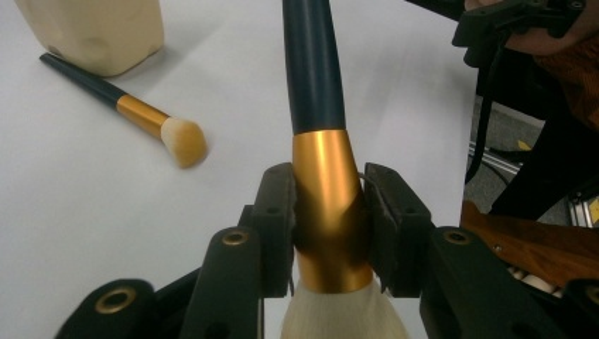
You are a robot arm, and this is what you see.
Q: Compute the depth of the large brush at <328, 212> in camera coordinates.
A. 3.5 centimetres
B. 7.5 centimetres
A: B
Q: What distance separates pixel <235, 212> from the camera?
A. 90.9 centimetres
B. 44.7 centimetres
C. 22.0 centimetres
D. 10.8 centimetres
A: C
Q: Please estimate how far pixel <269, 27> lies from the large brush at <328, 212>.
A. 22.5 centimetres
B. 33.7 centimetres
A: B
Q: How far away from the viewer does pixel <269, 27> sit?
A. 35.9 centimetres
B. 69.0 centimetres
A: A
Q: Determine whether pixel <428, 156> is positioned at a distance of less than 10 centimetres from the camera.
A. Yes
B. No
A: B
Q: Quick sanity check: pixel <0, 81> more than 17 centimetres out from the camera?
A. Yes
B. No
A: A
